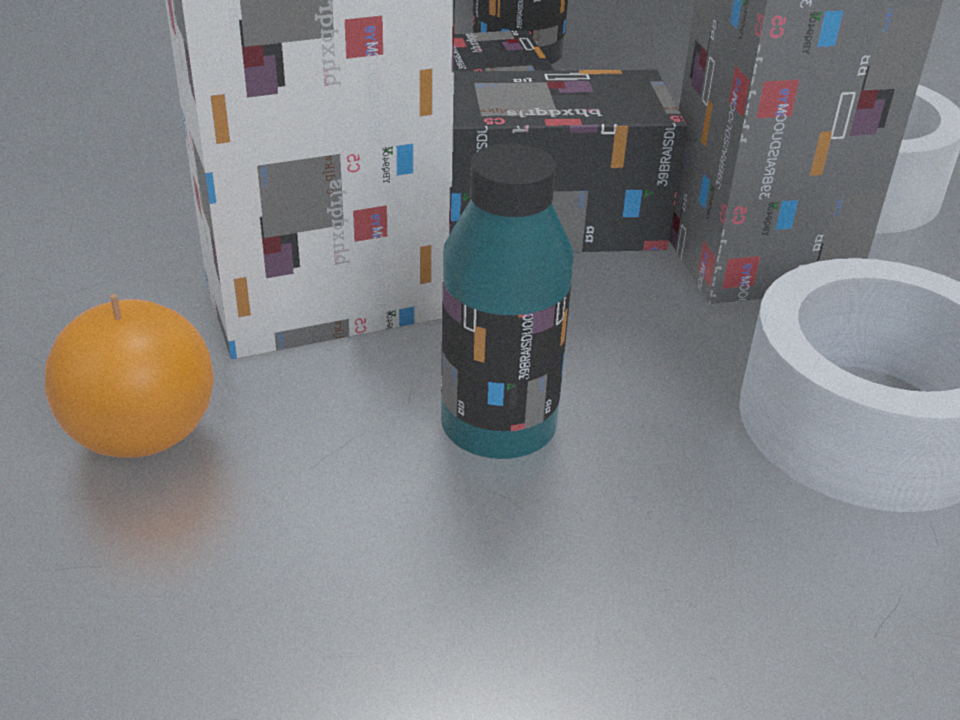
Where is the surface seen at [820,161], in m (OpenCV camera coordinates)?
(0.153, -0.089, 0.496)

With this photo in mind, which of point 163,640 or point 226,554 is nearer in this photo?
point 163,640

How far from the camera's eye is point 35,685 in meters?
0.35

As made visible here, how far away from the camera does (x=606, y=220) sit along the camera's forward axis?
55.6cm

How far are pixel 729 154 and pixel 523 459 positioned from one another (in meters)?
0.17

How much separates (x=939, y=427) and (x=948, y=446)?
0.01 m

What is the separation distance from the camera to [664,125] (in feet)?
1.73

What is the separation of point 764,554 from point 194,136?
275 millimetres

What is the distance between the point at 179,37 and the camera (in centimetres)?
42.3

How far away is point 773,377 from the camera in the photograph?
0.43 metres

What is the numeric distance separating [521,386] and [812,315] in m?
0.14

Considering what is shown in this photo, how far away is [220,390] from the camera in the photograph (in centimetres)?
47.2

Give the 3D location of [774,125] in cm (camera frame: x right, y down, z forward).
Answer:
(12.8, -10.2, 47.9)

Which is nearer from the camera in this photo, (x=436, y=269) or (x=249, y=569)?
(x=249, y=569)

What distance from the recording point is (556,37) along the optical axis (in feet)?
2.45

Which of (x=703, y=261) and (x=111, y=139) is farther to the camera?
(x=111, y=139)

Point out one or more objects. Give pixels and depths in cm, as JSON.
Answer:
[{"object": "box", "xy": [590, 144], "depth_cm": 52.9}]

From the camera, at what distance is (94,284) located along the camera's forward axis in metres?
0.53
